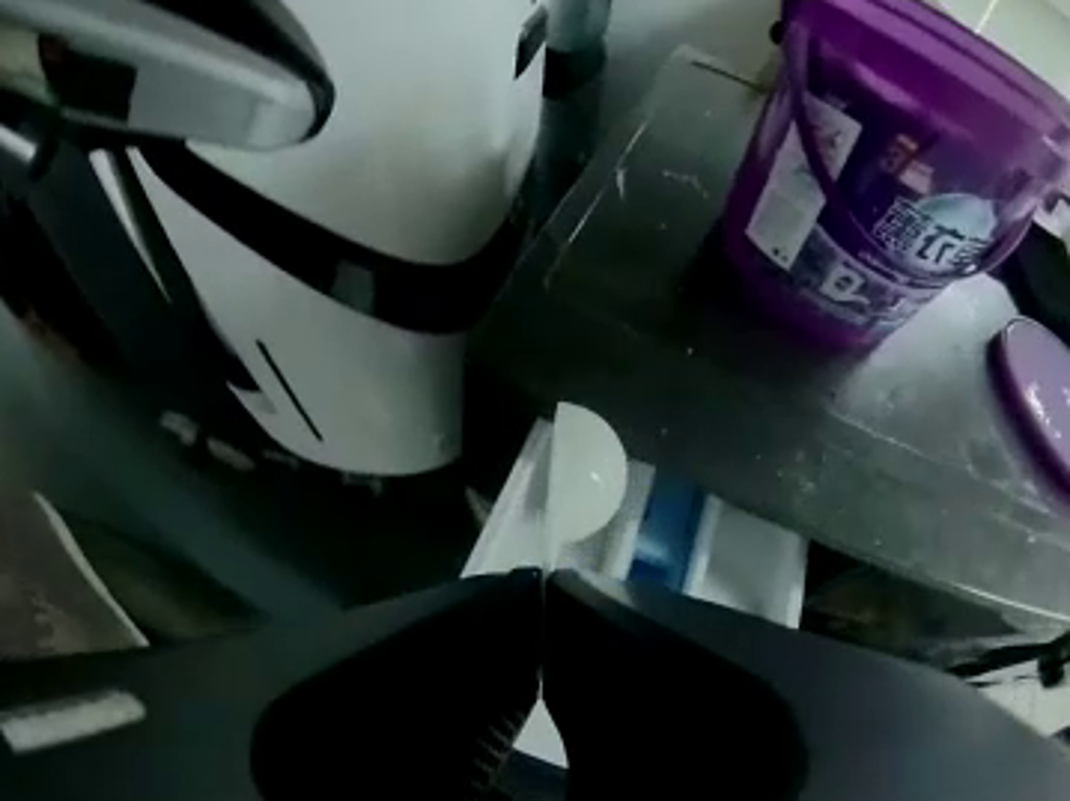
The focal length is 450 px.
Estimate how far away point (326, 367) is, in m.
0.50
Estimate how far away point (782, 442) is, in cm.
19.1
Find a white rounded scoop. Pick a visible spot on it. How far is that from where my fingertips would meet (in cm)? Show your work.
Where the fingertips would meet: at (525, 561), depth ≈ 10.7 cm
White rounded scoop: at (582, 448), depth ≈ 13.9 cm
Ahead = object depth − fingertip depth = 13.9 − 10.7 = 3.2 cm
Right of the fingertips ≈ 1.6 cm
Down from the fingertips ≈ -2.2 cm
Straight-line distance = √(ahead² + right² + down²) = √(3.2² + 1.6² + (-2.2)²) = 4.2 cm
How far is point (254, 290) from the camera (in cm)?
40.5
